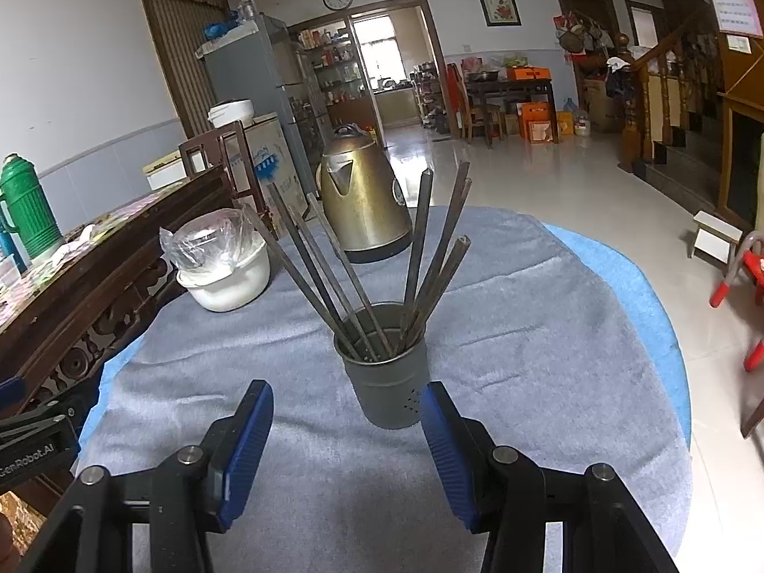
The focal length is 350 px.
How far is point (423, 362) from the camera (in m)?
0.294
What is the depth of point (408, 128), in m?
4.496
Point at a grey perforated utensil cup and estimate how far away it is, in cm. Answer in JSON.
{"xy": [385, 369], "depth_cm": 27.0}
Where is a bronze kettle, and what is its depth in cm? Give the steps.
Pixel: (366, 205)
Edges: (334, 134), (386, 257)
Span in the image = sqrt((386 - 334)^2 + (257 - 134)^2) = 134 px
True span: about 23.2 cm
Depth = focal length * true span / span in the image = 350 * 23.2 / 134 = 60.6 cm
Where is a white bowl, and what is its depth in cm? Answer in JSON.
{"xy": [229, 281], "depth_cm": 55.5}
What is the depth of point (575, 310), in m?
0.366
